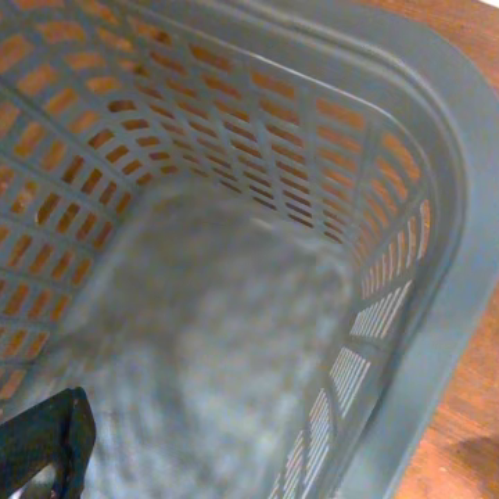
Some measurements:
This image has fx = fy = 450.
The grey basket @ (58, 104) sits 30.5 cm from the gripper's fingertips.
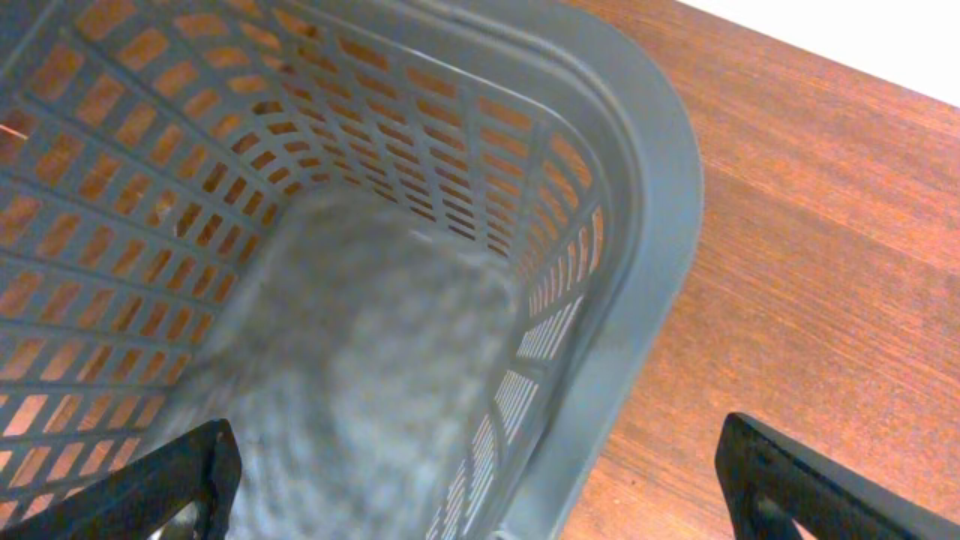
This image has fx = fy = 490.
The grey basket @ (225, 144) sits 32.0 cm from the gripper's fingertips.
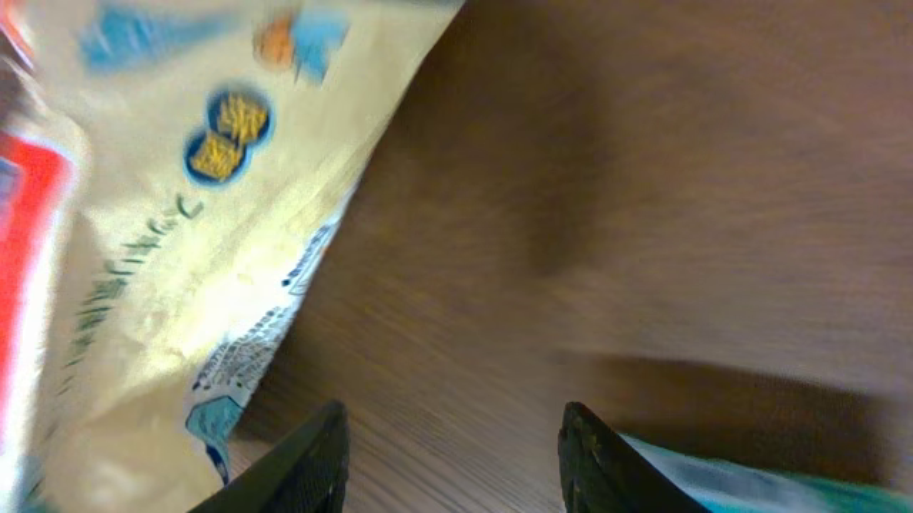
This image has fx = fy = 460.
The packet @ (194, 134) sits 7.5 cm from the gripper's fingertips.
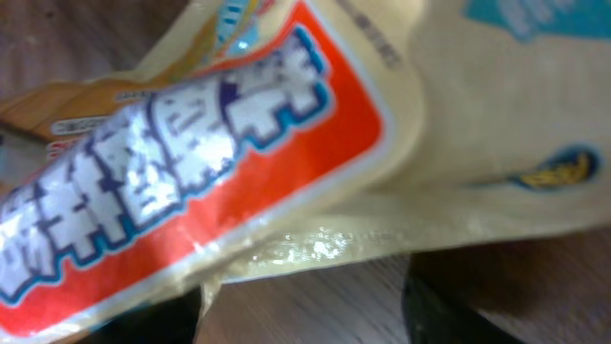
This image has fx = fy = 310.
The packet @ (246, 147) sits 5.8 cm from the gripper's fingertips.
